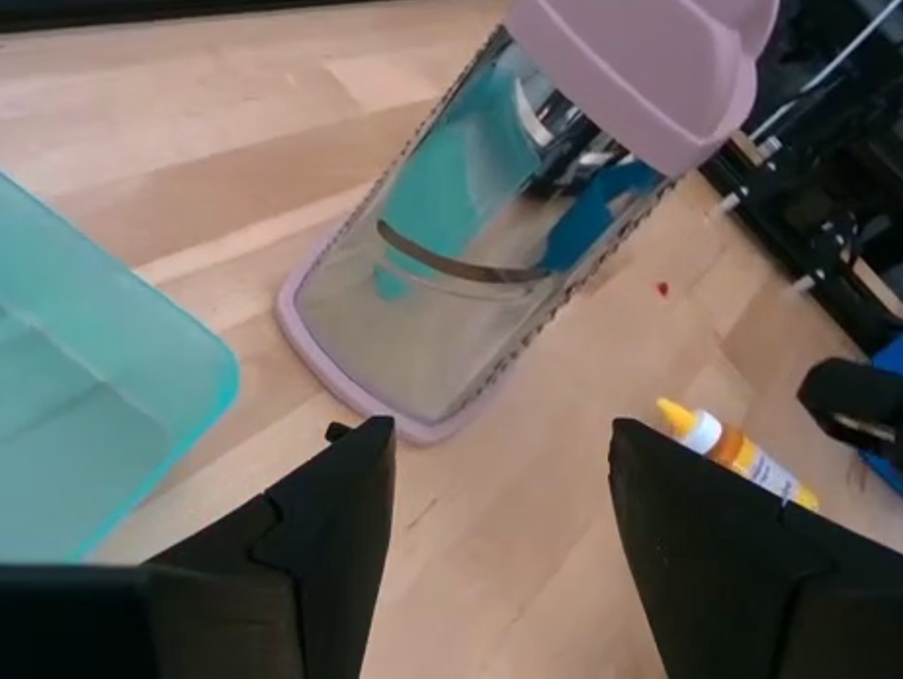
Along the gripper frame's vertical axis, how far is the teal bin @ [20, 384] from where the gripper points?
Move 45 mm down.
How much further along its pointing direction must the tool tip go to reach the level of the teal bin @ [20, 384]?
121 mm in the pointing direction.
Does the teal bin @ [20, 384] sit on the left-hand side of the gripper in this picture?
yes
